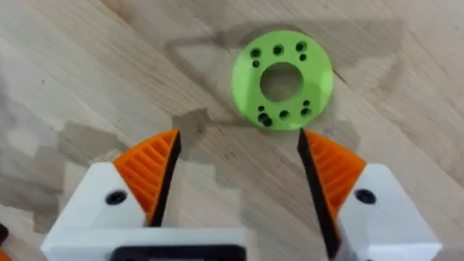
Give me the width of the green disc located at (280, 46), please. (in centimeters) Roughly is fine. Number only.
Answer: 9
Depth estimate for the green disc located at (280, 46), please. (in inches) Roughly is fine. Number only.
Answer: 9
